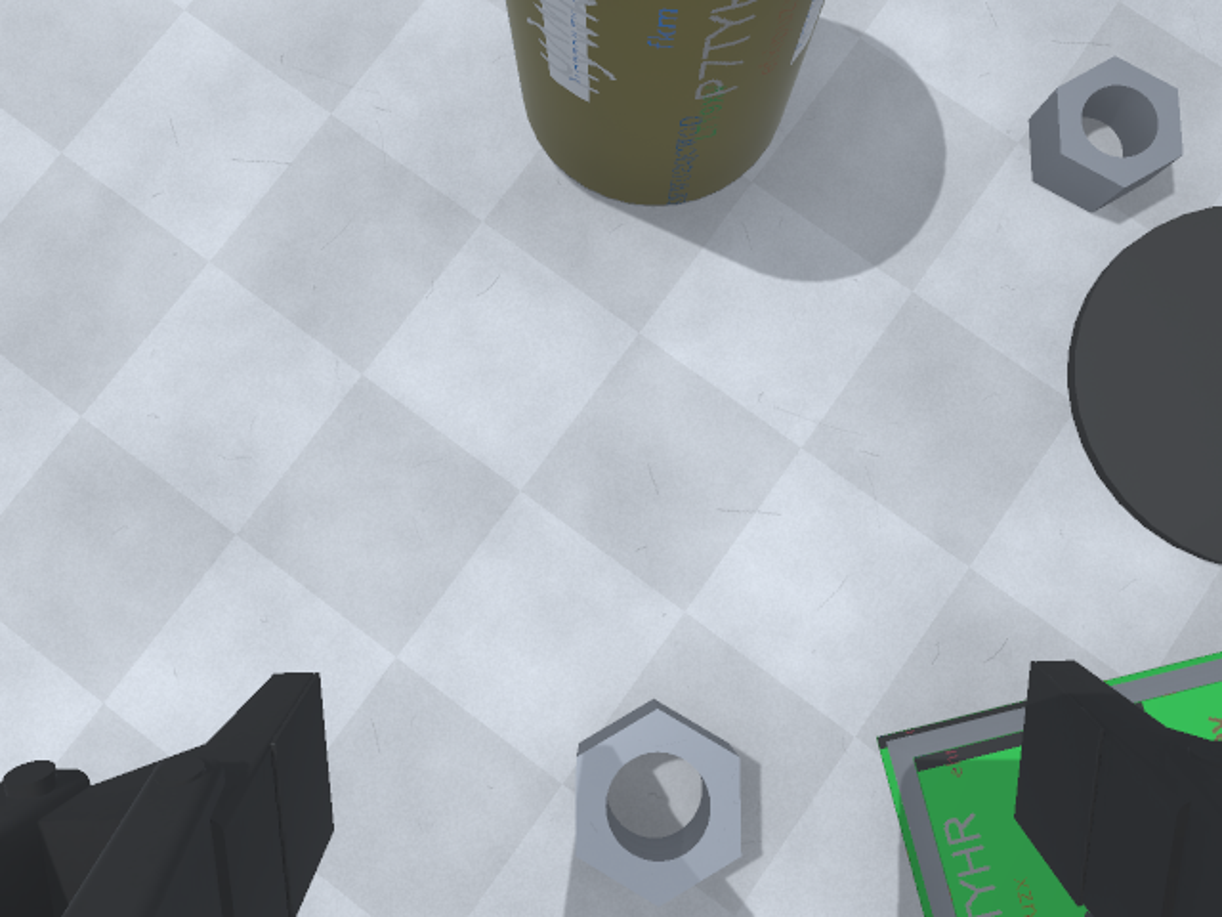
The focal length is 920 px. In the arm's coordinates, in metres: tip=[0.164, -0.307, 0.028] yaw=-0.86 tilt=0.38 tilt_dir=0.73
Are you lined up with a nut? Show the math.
Nut: pixel (676, 851)
Spot straight below the gripper: (643, 670)
Error right in the image ~ 0.006 m
Error up in the image ~ -0.041 m
Image right, in the arm's axes = (cos(yaw), sin(yaw)) = (cos(-0.86), sin(-0.86)) = (0.652, -0.758)
Image up, in the arm's axes = (-sin(yaw), cos(yaw)) = (0.758, 0.652)
Move = error right * image right + error up * image up = 0.006 * (0.652, -0.758) + (-0.041) * (0.758, 0.652) = (-0.027, -0.031) m
New position = tip + move = (0.164, -0.307) + (-0.027, -0.031) = (0.137, -0.338) m
Distance to move = sqrt((-0.027)**2 + (-0.031)**2) = 0.041 m
Lined up (within 0.02 m)? 0.041 >= 0.02, so no
